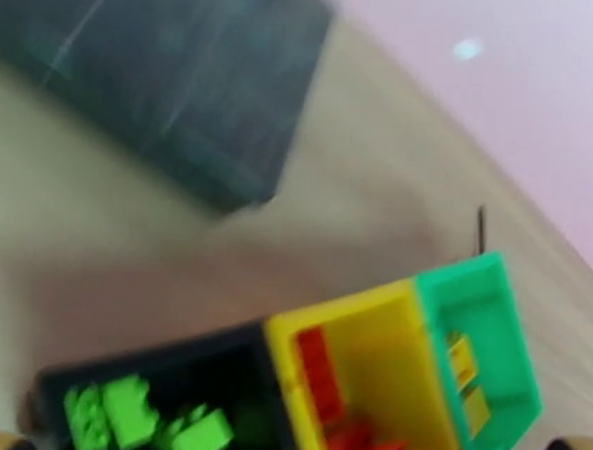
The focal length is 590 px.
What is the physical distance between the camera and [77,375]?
22.4 centimetres

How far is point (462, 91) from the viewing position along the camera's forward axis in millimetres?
597

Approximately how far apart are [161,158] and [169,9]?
93mm

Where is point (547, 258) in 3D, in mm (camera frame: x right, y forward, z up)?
(310, 679, -44)

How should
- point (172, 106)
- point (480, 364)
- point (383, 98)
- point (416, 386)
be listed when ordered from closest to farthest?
point (172, 106), point (416, 386), point (480, 364), point (383, 98)

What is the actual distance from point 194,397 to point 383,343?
0.131 m

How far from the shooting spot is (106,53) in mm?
301

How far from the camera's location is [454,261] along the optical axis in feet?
1.788

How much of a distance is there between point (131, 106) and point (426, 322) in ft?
0.735

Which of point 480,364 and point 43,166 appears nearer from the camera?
point 43,166

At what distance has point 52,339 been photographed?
295mm

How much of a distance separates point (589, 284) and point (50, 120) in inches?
28.15

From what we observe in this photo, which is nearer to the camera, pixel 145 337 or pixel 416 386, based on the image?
pixel 145 337

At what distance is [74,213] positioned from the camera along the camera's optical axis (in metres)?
0.325

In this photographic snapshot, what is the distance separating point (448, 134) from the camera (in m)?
0.608

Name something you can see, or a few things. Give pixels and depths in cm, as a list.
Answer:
- flat dark grey compartment tray (99, 35): 30.1 cm
- green bin (470, 279): 43.4 cm
- yellow bin (378, 353): 39.2 cm
- black bin (143, 371): 24.5 cm

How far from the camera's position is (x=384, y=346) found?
1.268 ft

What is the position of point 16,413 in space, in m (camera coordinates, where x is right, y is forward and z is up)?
(-0.145, 0.269, -0.100)
